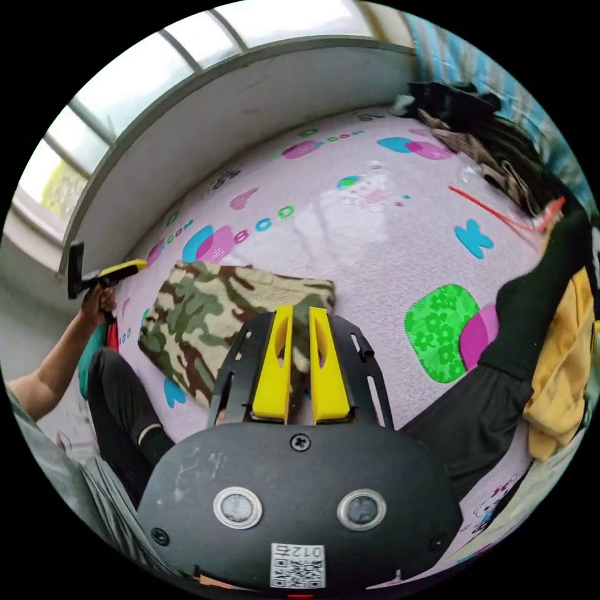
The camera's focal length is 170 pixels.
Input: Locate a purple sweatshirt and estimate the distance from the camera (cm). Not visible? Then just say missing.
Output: missing
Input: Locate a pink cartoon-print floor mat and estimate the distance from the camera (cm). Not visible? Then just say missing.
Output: (375, 250), 29.2 centimetres
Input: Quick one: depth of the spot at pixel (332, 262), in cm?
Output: The spot at pixel (332, 262) sits about 31.2 centimetres away.
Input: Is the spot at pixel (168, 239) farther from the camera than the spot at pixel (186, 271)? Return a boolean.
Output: True
